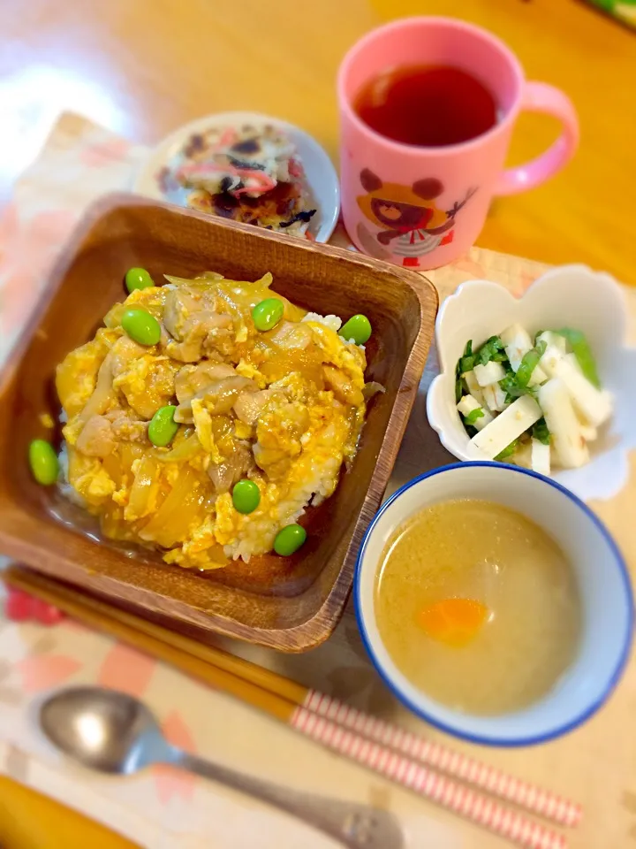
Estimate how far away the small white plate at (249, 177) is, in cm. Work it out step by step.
Edges: (143, 163), (339, 214)
Physical size ≈ 11.3 cm
Apparent size = √((339 − 143)² + (214 − 163)²) = 203 px
Focal length ≈ 640 px
Distance from the camera = focal length × physical size / apparent size = 640 × 11.3 / 203 = 35.6 cm
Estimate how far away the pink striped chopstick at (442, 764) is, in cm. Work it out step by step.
Edges: (304, 698), (579, 819)
Physical size ≈ 11.4 cm
Apparent size = √((579 − 304)² + (819 − 698)²) = 300 px
Distance from the camera = focal length × physical size / apparent size = 640 × 11.4 / 300 = 24.3 cm
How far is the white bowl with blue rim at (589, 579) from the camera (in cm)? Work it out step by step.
Edges: (489, 461), (489, 746)
Physical size ≈ 9.4 cm
Apparent size = 746 − 461 = 285 px
Distance from the camera = focal length × physical size / apparent size = 640 × 9.4 / 285 = 21.1 cm
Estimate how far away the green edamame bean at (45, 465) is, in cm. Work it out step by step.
Edges: (38, 438), (48, 486)
Physical size ≈ 2.1 cm
Apparent size = √((48 − 38)² + (486 − 438)²) = 49 px
Distance from the camera = focal length × physical size / apparent size = 640 × 2.1 / 49 = 27.4 cm
